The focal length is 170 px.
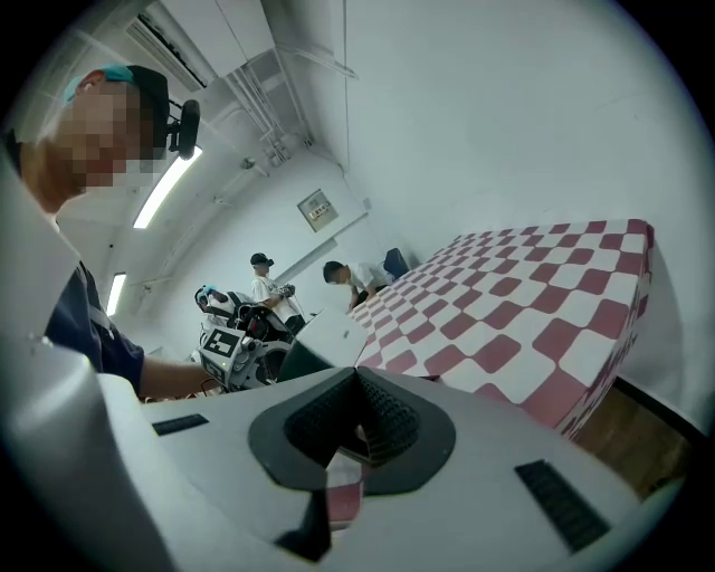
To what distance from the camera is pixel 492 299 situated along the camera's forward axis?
371 mm

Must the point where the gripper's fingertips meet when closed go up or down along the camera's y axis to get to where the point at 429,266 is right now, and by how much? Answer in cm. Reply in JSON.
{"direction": "up", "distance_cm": 15.5}

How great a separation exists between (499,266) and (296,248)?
2.68m

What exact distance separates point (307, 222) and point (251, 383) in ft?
8.78

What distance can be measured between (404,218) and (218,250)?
3.16 metres

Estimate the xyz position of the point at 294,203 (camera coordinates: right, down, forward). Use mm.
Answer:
(-1021, -1310, 2489)

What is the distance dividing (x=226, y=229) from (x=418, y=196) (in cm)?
310.8

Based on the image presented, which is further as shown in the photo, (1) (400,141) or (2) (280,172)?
(2) (280,172)

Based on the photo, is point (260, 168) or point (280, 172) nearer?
point (260, 168)

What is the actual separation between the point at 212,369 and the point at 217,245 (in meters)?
3.38

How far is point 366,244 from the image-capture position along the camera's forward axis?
270.3 centimetres

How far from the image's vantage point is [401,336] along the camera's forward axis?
50.4cm

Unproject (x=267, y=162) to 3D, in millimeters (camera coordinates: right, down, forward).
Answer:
(-1447, -1970, 2180)

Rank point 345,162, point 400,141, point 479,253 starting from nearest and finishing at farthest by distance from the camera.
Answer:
point 479,253 < point 400,141 < point 345,162

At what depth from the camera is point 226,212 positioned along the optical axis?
242.2 centimetres

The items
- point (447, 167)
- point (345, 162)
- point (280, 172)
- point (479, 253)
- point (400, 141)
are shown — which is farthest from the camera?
point (280, 172)

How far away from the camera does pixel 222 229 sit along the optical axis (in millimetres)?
2477

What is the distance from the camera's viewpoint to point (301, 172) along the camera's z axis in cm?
238.8

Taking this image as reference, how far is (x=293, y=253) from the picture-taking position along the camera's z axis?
2649mm

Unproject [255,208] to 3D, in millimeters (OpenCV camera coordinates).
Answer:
(-1724, -1291, 2457)

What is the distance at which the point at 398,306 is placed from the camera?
0.71m

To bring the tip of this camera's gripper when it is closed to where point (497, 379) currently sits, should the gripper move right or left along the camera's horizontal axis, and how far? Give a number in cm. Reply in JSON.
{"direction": "right", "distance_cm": 23.8}

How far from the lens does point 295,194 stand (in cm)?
246.0

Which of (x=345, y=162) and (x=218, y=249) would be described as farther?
(x=218, y=249)

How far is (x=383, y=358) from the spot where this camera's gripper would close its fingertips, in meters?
0.40

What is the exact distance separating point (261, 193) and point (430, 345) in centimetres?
318.2

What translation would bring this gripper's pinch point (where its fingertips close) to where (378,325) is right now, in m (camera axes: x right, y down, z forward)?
(0.091, 0.113, 0.563)
